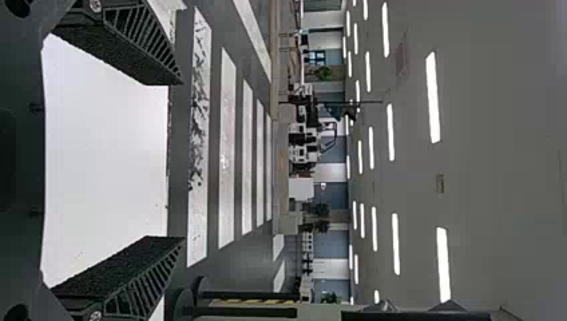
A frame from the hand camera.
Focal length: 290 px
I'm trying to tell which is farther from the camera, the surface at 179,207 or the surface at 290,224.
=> The surface at 290,224.
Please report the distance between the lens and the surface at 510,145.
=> 8.0 ft.
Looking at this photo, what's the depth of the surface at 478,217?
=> 9.7 ft.
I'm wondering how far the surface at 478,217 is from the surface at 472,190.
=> 0.9 ft.
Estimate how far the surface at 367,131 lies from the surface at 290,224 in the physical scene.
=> 14.1 ft.
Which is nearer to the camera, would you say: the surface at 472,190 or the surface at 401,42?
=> The surface at 472,190.
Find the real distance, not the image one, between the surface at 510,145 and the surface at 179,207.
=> 9.1 ft.
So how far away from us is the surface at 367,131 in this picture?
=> 30.6 ft.
